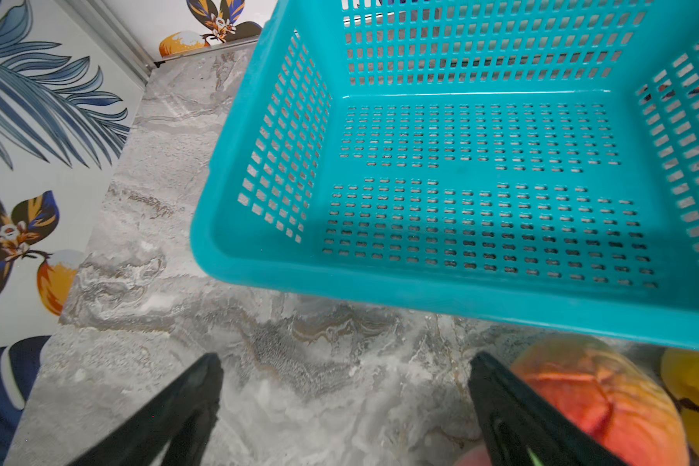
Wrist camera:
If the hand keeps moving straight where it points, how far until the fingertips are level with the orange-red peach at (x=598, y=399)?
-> 1.1 centimeters
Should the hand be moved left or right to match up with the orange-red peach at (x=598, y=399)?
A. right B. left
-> A. right
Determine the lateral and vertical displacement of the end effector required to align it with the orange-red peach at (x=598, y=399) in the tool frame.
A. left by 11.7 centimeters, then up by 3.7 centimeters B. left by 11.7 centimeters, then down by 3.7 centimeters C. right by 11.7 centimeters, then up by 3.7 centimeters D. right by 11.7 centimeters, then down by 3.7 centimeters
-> D. right by 11.7 centimeters, then down by 3.7 centimeters
